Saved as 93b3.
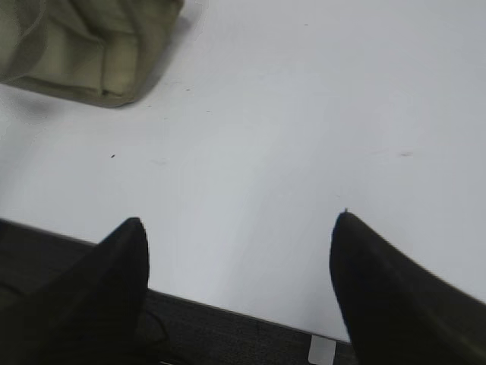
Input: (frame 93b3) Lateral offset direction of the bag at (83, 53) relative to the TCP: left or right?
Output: Left
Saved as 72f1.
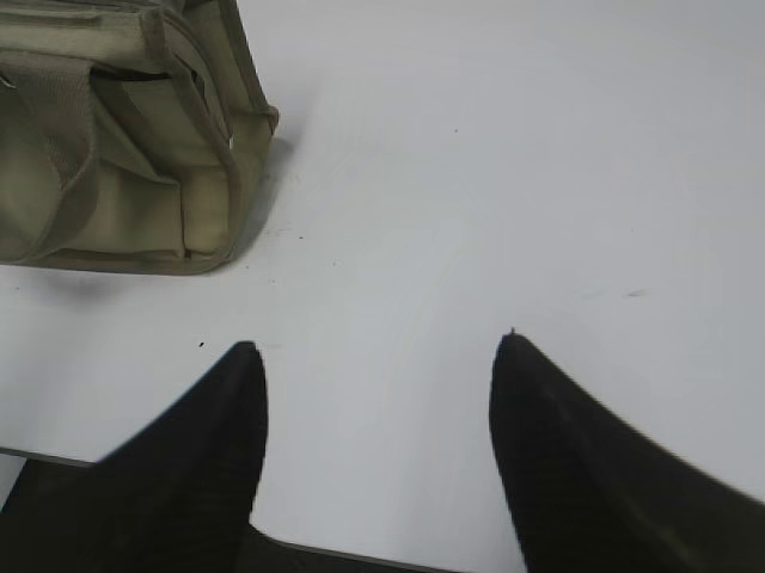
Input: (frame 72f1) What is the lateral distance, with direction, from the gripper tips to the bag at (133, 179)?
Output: Left 158mm
